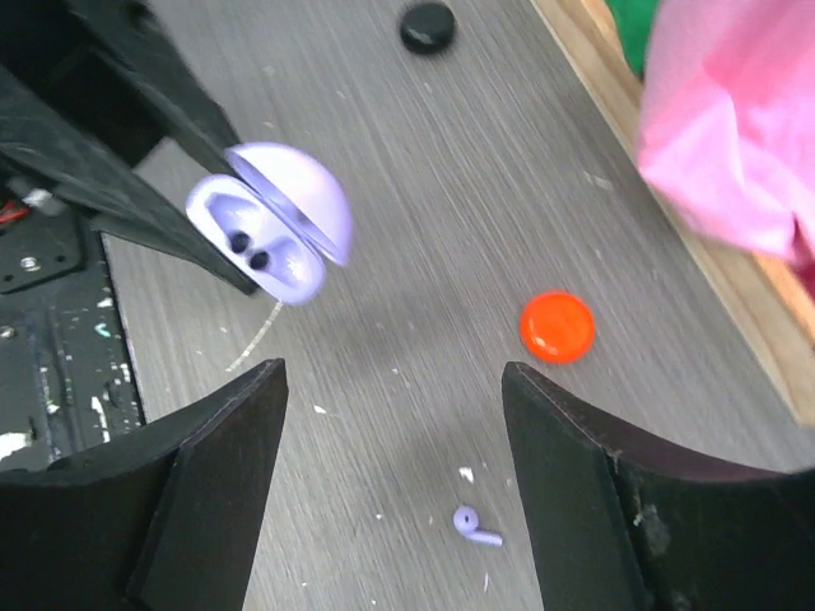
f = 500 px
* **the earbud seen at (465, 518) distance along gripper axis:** 18 mm.
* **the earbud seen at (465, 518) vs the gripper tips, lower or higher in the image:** Lower.
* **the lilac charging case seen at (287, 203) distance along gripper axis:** 38 mm.
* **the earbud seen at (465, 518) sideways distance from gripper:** Right: 43 mm.
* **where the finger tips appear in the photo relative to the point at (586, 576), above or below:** Above.
